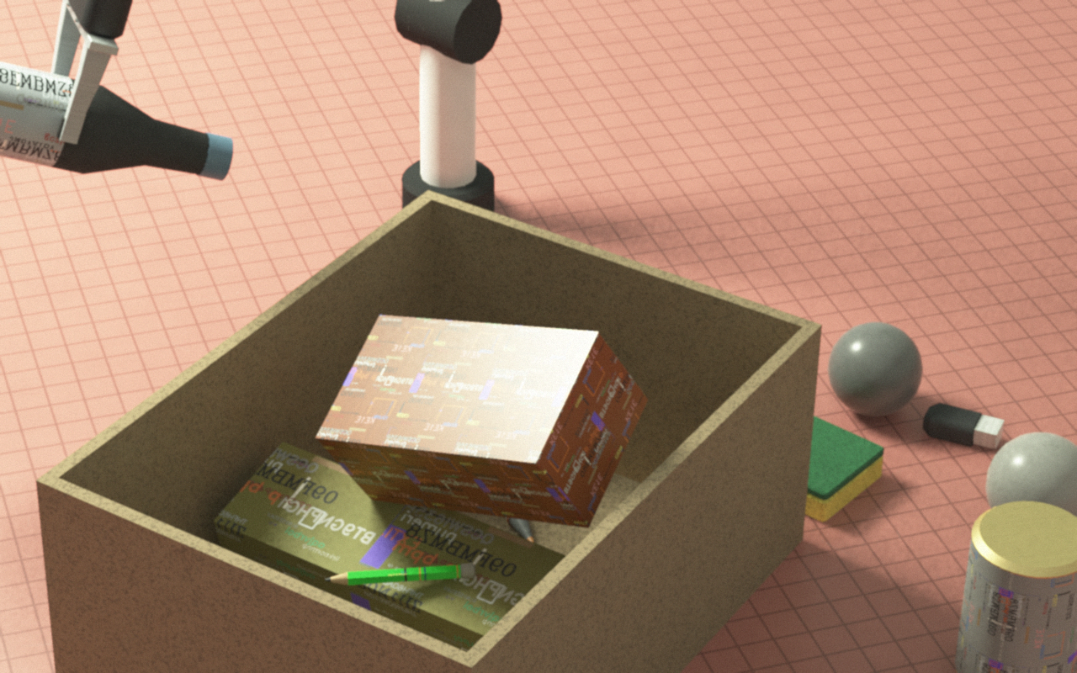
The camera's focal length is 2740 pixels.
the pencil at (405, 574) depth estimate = 1.63 meters.
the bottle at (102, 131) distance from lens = 1.78 meters.
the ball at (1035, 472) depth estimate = 1.78 meters.
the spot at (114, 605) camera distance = 1.59 meters.
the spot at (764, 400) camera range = 1.68 meters.
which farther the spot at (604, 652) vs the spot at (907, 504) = The spot at (907, 504).
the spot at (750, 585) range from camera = 1.76 meters.
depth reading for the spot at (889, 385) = 1.90 meters.
